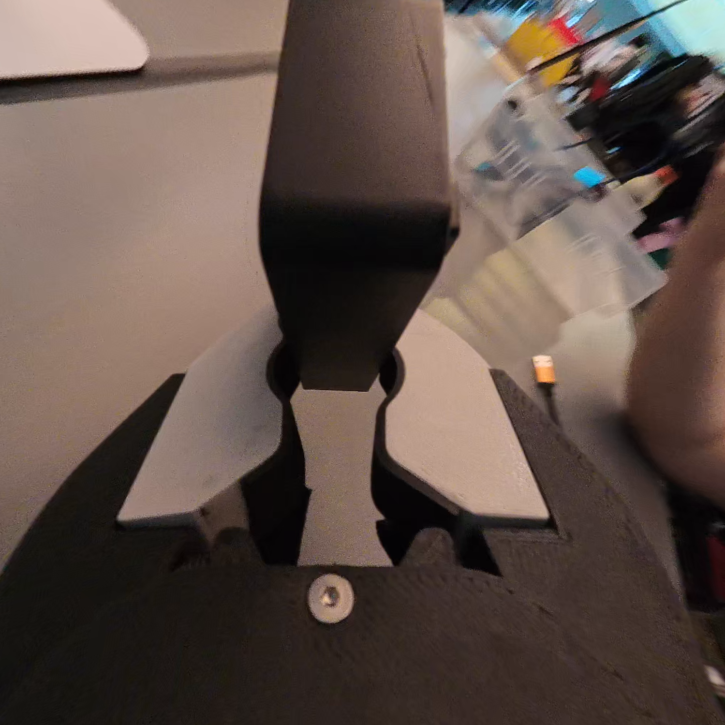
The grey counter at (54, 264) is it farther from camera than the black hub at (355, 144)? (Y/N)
Y.
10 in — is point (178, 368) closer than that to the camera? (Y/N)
Y.
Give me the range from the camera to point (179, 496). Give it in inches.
About 3 in.
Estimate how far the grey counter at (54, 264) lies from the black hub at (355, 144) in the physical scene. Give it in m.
Roughly 0.17 m in a straight line.
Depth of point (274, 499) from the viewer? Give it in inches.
Roughly 3 in from the viewpoint.
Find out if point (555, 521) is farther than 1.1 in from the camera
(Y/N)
Y.
